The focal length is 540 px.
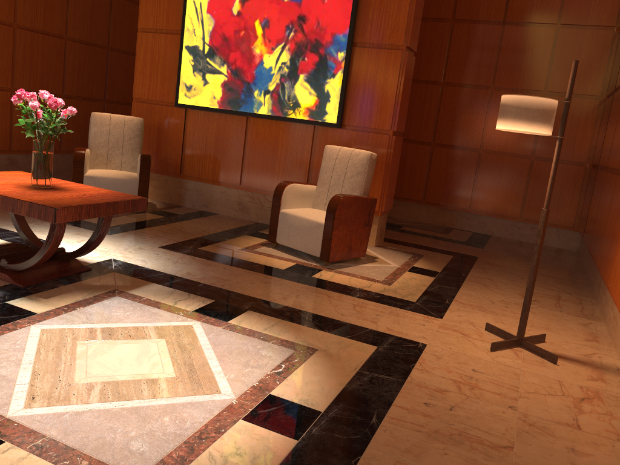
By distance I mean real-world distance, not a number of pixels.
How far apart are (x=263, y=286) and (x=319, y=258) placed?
0.87 metres

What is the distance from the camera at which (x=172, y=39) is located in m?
6.06

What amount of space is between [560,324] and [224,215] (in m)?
3.65

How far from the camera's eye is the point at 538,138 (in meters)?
6.68

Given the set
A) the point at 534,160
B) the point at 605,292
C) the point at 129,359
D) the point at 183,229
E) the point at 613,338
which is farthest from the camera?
the point at 534,160

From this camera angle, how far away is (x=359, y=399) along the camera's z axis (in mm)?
2317

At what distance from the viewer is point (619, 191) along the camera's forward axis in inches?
160

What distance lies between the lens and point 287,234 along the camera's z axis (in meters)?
4.68

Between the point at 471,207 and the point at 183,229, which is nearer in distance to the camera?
the point at 183,229

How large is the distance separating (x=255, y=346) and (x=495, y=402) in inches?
45.9

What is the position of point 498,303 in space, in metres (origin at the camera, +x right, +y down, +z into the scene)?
(1.41, 0.69, 4.02)

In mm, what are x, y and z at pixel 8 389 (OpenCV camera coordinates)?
(-1153, 680, 2049)

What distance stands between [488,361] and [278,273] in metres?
1.68

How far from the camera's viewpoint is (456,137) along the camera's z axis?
23.2 feet

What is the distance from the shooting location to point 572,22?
6.40 meters

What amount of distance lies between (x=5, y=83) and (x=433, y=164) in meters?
5.62

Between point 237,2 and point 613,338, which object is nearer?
point 613,338

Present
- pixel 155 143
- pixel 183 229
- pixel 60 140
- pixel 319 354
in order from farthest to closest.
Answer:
pixel 60 140
pixel 155 143
pixel 183 229
pixel 319 354

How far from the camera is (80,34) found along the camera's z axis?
7.71 m

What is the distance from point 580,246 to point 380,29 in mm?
3609

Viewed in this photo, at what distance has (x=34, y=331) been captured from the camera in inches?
101

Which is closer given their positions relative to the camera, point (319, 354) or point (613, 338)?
point (319, 354)

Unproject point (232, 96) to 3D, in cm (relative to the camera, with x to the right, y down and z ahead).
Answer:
(-83, -123, 575)
